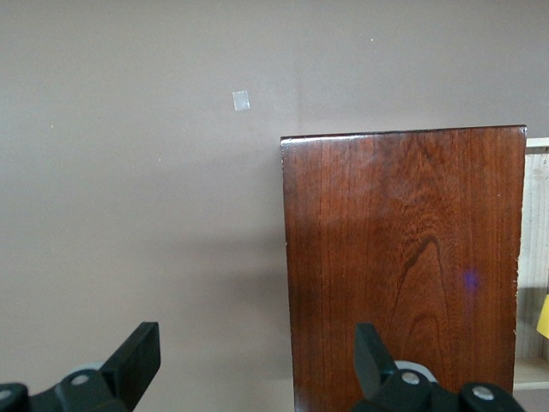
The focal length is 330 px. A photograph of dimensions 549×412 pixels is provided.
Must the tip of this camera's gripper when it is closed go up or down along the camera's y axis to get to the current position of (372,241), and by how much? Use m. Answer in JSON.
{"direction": "up", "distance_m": 0.028}

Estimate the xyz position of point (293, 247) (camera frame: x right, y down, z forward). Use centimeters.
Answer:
(1.8, 4.1, 35.8)

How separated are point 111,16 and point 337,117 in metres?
0.39

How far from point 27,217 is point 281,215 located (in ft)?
1.43

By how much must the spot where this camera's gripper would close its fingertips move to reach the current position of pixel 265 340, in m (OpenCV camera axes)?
(-0.011, 0.173, 0.433)

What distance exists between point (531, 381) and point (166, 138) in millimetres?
641

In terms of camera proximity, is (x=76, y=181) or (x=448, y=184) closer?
(x=448, y=184)

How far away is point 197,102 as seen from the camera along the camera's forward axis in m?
0.54

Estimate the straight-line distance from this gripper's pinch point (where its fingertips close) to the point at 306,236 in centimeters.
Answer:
19.9

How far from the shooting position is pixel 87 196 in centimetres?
56.0

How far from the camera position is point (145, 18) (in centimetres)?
51.9

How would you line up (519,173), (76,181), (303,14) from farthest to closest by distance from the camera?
(76,181) → (303,14) → (519,173)

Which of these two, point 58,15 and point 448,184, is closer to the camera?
point 448,184

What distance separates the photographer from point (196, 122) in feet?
1.78

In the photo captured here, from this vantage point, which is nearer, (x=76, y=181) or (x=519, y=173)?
(x=519, y=173)

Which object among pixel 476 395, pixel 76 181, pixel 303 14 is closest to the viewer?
pixel 476 395

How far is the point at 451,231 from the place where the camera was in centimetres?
35.6

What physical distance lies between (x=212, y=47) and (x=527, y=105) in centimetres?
52.1

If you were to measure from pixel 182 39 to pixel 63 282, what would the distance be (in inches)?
18.25

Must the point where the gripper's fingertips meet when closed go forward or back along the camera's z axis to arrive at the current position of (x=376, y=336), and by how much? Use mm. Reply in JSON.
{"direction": "back", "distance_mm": 30}

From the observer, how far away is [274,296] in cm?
58.5

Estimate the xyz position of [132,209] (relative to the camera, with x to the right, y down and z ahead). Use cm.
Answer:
(-24.6, 0.0, 56.3)

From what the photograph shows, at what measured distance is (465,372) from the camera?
381 millimetres

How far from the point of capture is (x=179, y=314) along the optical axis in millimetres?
591

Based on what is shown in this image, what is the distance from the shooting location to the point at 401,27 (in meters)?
0.52

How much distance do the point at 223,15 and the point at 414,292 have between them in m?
0.49

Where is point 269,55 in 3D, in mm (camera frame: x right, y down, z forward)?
(-12, -246, 527)
